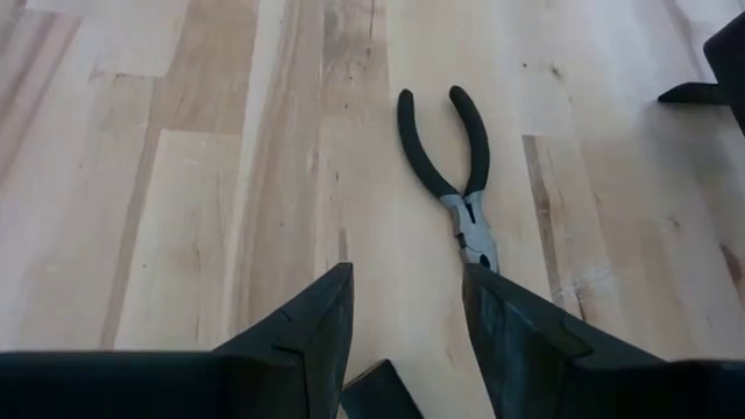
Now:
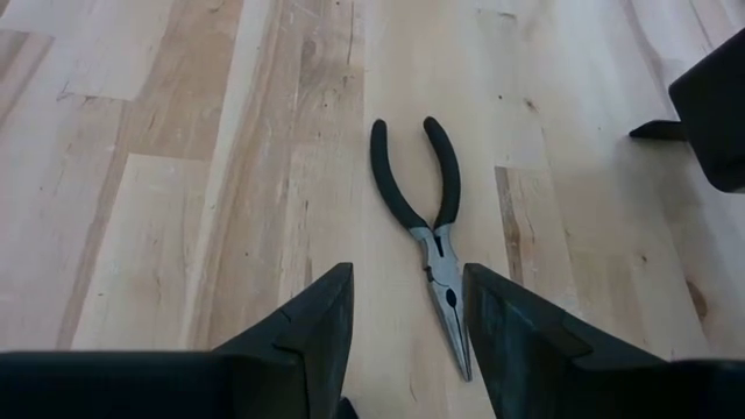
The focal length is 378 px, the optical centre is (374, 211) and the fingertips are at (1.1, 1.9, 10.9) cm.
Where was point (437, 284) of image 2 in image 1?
[470, 250]
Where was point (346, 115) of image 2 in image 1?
[372, 87]
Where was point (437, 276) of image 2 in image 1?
[470, 242]
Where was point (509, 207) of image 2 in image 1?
[538, 175]
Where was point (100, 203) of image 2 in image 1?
[138, 178]
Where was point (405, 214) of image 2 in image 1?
[435, 183]
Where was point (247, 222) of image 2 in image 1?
[280, 194]
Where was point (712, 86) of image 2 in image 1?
out of view
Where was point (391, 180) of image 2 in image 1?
[420, 150]
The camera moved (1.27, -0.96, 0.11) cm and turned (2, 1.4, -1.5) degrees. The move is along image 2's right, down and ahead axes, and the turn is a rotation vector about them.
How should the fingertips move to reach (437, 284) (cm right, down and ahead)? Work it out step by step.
Same point in image 1: (470, 250)
Lens distortion: small
Corrected for the turn = (470, 250) rotated by (-2, -1.4, 1.5) degrees = (459, 266)
Shift in x = 459 - 437 = 22 px
Pixels from centre = 459 - 374 = 85 px
Depth = (focal length × move right - pixels from centre × move ahead) / shift = (378 × 1.27 - 85 × 0.11) / 22 = (480.06 - 9.35) / 22 = 470.71 / 22 = 21.4 cm
Right of the camera = (x - centre x) × depth / focal length = (437 - 374) × 21.4 / 378 = 3.6 cm
Down from the camera = (y - centre y) × depth / focal length = (284 - 211) × 21.4 / 378 = 4.1 cm
From the fingertips = (right, down, depth) - fingertips = (3.6, 4.1, 21.4) - (1.1, 1.9, 10.9) = (2.5, 2.2, 10.5) cm
Between the fingers? no
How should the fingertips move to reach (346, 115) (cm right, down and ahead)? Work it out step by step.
Same point in image 1: (372, 87)
Lens distortion: small
Corrected for the turn = (372, 87) rotated by (-2, -1.4, 1.5) degrees = (366, 101)
Shift in x = 366 - 346 = 20 px
Pixels from centre = 366 - 374 = -8 px
Depth = (focal length × move right - pixels from centre × move ahead) / shift = (378 × 1.27 - (-8) × 0.11) / 20 = (480.06 - (-0.88)) / 20 = 480.94 / 20 = 24.0 cm
Right of the camera = (x - centre x) × depth / focal length = (346 - 374) × 24.0 / 378 = -1.8 cm
Down from the camera = (y - centre y) × depth / focal length = (115 - 211) × 24.0 / 378 = -6.1 cm
From the fingertips = (right, down, depth) - fingertips = (-1.8, -6.1, 24.0) - (1.1, 1.9, 10.9) = (-2.9, -8.0, 13.1) cm
Between the fingers? no
